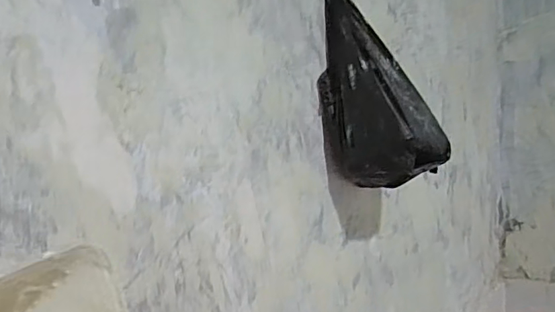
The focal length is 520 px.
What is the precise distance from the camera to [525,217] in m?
1.051

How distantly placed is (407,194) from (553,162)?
44.7cm

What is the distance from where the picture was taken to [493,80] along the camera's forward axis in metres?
1.009

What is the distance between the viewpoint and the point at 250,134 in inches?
19.88

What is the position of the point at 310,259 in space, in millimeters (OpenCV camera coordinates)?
(37, 115, 585)

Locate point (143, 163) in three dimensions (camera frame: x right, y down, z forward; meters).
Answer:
(-0.101, 0.006, 0.417)

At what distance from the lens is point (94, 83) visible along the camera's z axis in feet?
1.266

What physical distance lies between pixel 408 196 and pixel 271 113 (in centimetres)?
32.0

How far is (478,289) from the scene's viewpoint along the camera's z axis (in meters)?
1.001

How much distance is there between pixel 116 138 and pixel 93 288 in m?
0.140

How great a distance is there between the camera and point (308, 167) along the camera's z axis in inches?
22.72

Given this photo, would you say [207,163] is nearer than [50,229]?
No

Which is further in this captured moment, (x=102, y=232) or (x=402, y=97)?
(x=402, y=97)

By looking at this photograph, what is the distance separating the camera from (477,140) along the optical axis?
3.221 ft

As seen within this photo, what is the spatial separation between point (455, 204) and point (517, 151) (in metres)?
0.243

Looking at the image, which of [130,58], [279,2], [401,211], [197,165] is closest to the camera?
[130,58]

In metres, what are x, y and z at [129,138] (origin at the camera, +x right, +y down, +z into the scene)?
(-0.109, -0.013, 0.408)

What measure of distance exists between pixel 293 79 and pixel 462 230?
540 mm

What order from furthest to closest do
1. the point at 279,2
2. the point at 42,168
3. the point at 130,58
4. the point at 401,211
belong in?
the point at 401,211 > the point at 279,2 > the point at 130,58 > the point at 42,168

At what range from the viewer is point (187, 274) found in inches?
17.92

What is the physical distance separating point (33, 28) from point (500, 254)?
1.000m

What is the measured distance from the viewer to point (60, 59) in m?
0.368

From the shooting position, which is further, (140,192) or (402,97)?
(402,97)
